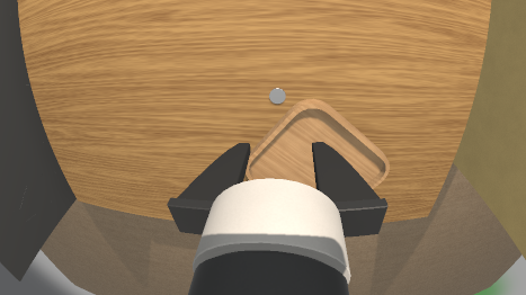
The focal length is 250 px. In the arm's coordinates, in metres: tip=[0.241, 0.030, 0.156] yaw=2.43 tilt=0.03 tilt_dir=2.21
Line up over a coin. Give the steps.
Coin: at (277, 96)
Going straight down, the gripper lands at: (282, 82)
Error right in the picture ≈ -0.006 m
Error up in the picture ≈ -0.017 m
Picture right, in the arm's axes = (cos(yaw), sin(yaw)) = (cos(2.43), sin(2.43)) = (-0.757, 0.653)
Picture up, in the arm's axes = (-sin(yaw), cos(yaw)) = (-0.653, -0.757)
Move = error right × picture right + error up × picture up = -0.006 × (-0.757, 0.653) + (-0.017) × (-0.653, -0.757) = (0.016, 0.009) m
New position = tip + move = (0.241, 0.030) + (0.016, 0.009) = (0.257, 0.039) m
Length of the move = √(0.016² + 0.009²) = 0.018 m
Lined up to begin with (within 0.02 m)? 0.018 < 0.02, so yes
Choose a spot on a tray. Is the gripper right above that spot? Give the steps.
Tray: at (299, 139)
Going straight down, the gripper lands at: (282, 82)
Error right in the picture ≈ 0.020 m
Error up in the picture ≈ -0.079 m
Picture right, in the arm's axes = (cos(yaw), sin(yaw)) = (cos(2.43), sin(2.43)) = (-0.757, 0.653)
Picture up, in the arm's axes = (-sin(yaw), cos(yaw)) = (-0.653, -0.757)
Move = error right × picture right + error up × picture up = 0.020 × (-0.757, 0.653) + (-0.079) × (-0.653, -0.757) = (0.036, 0.073) m
New position = tip + move = (0.241, 0.030) + (0.036, 0.073) = (0.277, 0.103) m
Length of the move = √(0.036² + 0.073²) = 0.081 m
Lined up (within 0.02 m)? 0.081 ≥ 0.02, so no
